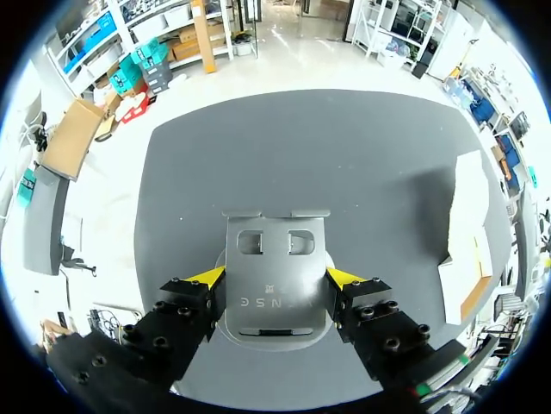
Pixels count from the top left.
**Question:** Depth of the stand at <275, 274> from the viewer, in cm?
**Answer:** 9.8 cm

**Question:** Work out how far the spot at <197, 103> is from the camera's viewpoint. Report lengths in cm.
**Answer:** 140.1 cm

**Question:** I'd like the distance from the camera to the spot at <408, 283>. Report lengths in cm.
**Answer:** 22.2 cm

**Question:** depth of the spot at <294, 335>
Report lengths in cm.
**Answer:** 8.8 cm

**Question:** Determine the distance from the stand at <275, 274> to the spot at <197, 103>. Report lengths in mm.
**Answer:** 1780 mm

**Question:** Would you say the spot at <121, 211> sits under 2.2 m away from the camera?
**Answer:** yes

